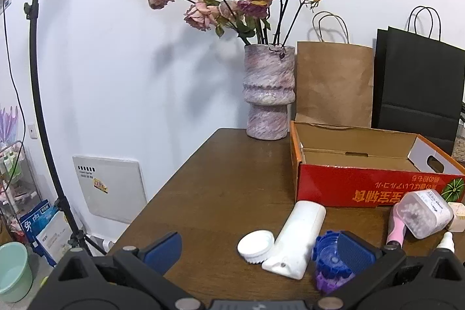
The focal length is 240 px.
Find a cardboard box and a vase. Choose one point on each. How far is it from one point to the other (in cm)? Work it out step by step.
Cardboard box: pixel (380, 174), depth: about 32.7 cm
Vase: pixel (269, 65), depth: about 52.5 cm
Gap in the image plane: about 29.4 cm
Depth gap = 52.5 - 32.7 = 19.8 cm
Distance = sqrt(gap in the image plane^2 + depth gap^2) = sqrt(29.4^2 + 19.8^2) = 35.4 cm
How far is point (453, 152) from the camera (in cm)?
55.0
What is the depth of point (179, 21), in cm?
61.4
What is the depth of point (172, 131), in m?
0.785
